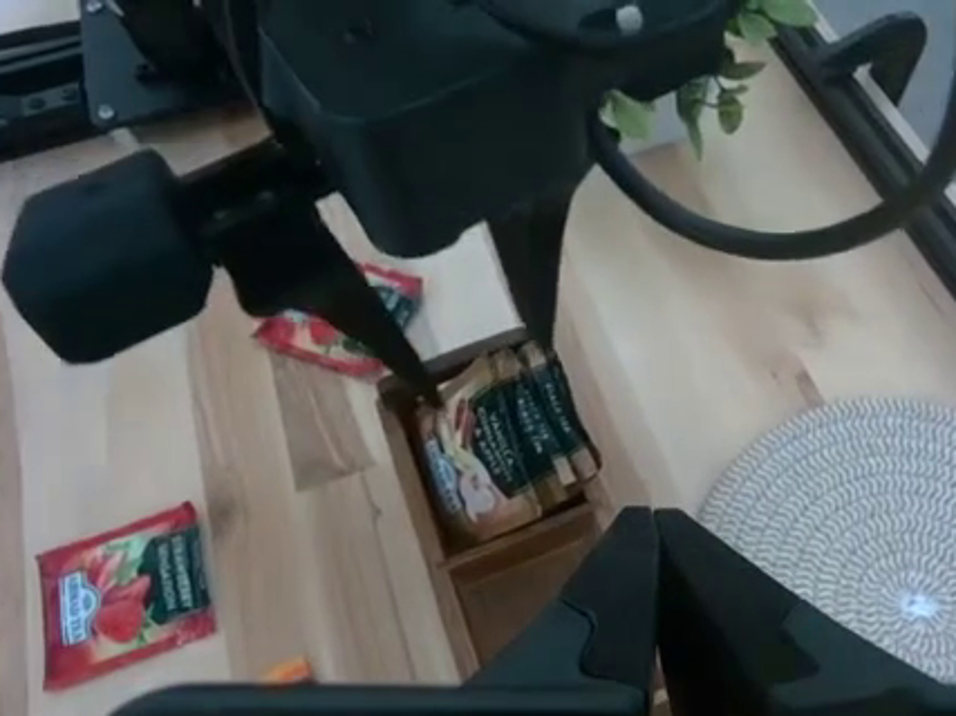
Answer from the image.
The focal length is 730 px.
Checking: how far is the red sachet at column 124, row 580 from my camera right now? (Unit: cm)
33

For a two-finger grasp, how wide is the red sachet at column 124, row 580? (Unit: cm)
7

